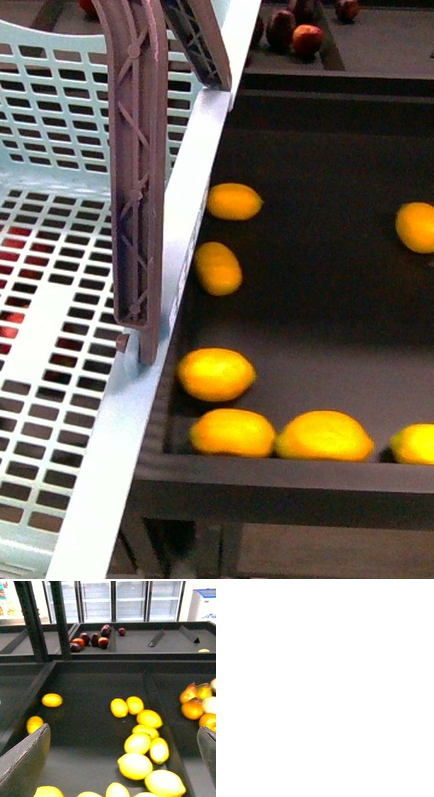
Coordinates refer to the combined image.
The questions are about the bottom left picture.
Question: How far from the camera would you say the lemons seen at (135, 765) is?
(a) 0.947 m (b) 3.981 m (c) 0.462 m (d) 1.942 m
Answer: c

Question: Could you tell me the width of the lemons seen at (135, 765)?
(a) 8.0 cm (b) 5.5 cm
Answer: a

